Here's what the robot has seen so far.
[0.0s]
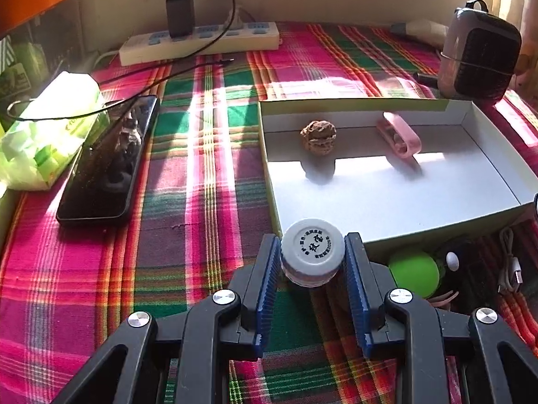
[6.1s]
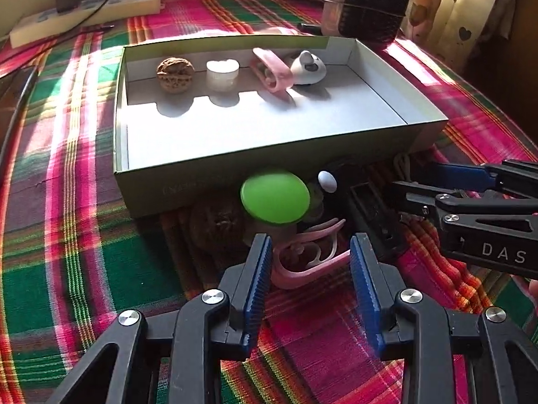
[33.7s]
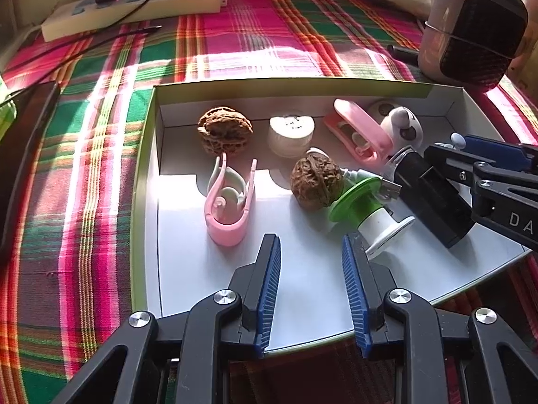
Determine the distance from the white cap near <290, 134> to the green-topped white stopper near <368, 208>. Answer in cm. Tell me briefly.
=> Around 6.2 centimeters.
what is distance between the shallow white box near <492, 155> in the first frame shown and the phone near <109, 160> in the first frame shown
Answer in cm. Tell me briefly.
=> Somewhere around 38.3 centimeters.
